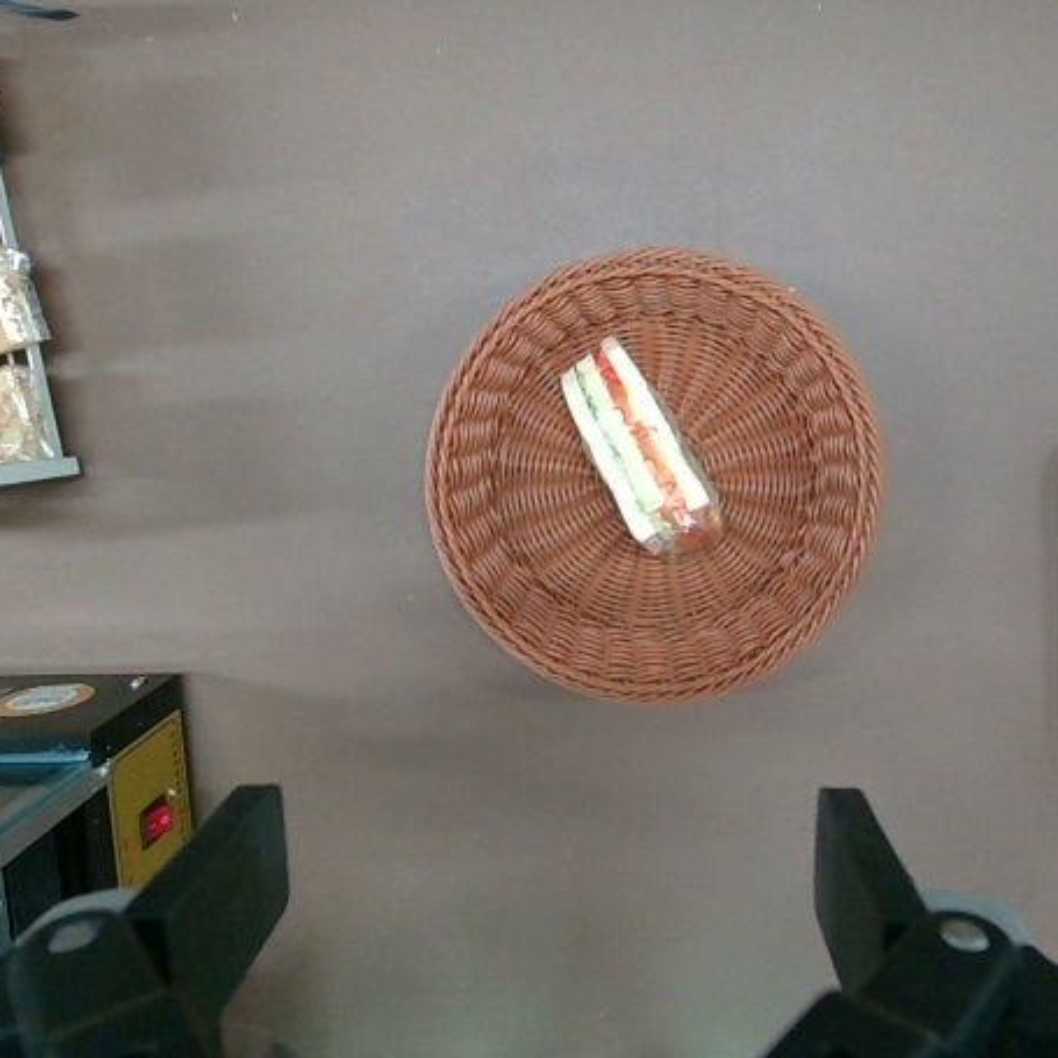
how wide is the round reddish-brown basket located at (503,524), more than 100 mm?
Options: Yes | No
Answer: Yes
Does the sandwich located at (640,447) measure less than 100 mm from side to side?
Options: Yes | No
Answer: Yes
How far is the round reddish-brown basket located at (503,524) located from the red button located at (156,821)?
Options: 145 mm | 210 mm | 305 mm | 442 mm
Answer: 305 mm
